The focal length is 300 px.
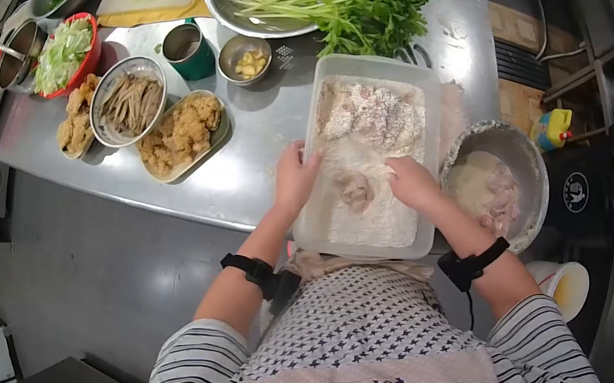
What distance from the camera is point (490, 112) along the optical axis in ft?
2.064

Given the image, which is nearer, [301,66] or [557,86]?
[301,66]

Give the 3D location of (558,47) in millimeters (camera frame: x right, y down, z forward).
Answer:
(1785, -965, 1410)

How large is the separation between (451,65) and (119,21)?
36.49 inches

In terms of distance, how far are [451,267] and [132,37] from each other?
3.020 feet

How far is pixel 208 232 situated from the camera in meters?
1.376

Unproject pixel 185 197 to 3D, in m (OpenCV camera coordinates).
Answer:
(-0.273, 0.018, 0.648)

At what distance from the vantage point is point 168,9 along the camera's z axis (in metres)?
0.638

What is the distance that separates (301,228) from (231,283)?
230 millimetres

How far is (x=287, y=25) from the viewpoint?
65.3cm

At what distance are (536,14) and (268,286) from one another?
2233mm

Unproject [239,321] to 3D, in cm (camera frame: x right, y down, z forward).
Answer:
(-9.1, 17.5, 37.3)

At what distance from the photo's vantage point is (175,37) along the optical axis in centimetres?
53.7

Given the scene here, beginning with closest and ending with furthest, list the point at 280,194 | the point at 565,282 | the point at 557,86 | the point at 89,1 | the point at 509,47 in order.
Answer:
the point at 280,194
the point at 89,1
the point at 565,282
the point at 557,86
the point at 509,47

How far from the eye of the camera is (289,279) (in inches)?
17.08

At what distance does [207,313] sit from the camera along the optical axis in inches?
13.96

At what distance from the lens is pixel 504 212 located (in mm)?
583

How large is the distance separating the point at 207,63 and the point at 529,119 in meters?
1.708

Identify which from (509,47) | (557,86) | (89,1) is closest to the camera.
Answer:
(89,1)

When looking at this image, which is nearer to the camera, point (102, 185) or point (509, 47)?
point (102, 185)

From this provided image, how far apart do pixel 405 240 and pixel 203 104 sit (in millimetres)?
495

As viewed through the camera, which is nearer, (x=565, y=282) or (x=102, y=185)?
(x=102, y=185)

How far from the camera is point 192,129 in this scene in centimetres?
58.0
